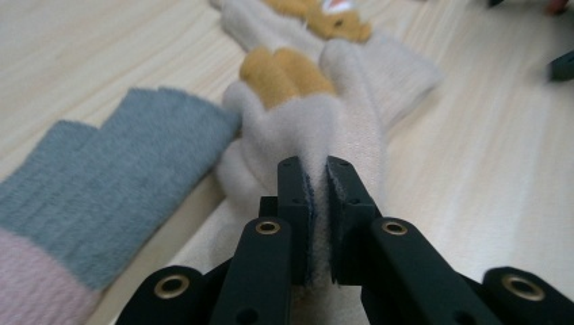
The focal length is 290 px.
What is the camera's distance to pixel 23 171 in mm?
155

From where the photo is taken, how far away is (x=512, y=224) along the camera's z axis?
16.0 cm

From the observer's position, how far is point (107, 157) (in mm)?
159

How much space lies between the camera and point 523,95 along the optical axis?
0.210 metres

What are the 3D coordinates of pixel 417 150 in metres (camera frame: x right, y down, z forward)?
(0.082, -0.007, 0.182)

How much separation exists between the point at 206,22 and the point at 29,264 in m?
0.201

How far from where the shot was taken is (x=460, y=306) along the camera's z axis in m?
0.048

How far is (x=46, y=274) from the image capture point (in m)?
0.125

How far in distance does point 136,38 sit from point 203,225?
16.7 cm

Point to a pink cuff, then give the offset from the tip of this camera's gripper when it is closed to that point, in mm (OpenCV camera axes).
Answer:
(38, 283), offset (-115, 45, 10)

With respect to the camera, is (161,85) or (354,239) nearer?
(354,239)

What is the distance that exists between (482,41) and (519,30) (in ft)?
0.135

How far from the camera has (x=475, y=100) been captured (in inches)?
8.11

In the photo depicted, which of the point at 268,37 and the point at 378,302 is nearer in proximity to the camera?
the point at 378,302

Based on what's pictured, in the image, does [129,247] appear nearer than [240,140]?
Yes

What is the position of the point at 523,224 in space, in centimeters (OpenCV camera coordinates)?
(13.1, 3.4, 16.0)

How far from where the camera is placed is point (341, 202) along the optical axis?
81mm
